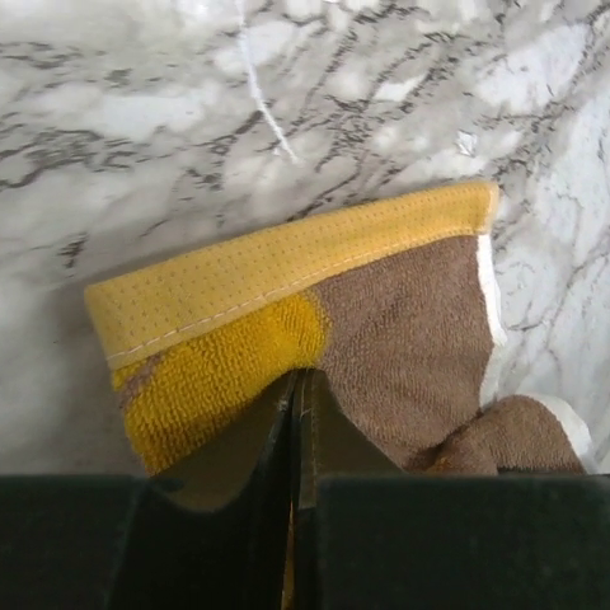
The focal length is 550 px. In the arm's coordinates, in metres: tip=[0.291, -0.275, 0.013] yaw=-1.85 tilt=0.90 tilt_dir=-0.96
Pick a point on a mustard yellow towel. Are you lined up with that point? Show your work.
Mustard yellow towel: at (352, 291)
Spot straight below the gripper: (283, 374)
Error right in the picture ≈ 0.008 m
Error up in the picture ≈ 0.025 m
Picture right, in the arm's axes = (cos(yaw), sin(yaw)) = (cos(-1.85), sin(-1.85)) = (-0.276, -0.961)
Picture up, in the arm's axes = (-sin(yaw), cos(yaw)) = (0.961, -0.276)
Move = error right × picture right + error up × picture up = 0.008 × (-0.276, -0.961) + 0.025 × (0.961, -0.276) = (0.022, -0.015) m
Target = tip + move = (0.291, -0.275) + (0.022, -0.015) = (0.313, -0.290) m
Length of the move = √(0.022² + (-0.015)²) = 0.027 m
Lined up (within 0.02 m)? 0.027 ≥ 0.02, so no
